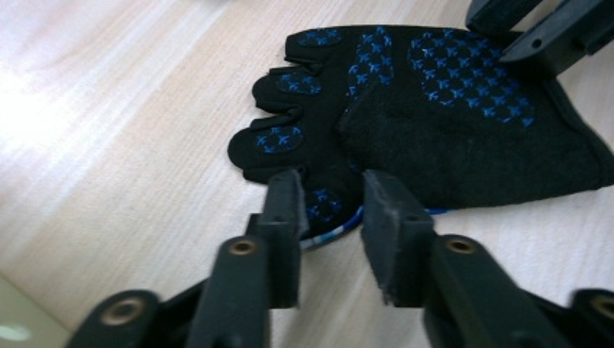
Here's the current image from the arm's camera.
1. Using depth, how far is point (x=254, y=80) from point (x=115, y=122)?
0.063 m.
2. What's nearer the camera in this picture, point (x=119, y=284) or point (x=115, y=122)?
Point (x=119, y=284).
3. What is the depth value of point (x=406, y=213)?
0.071 m.
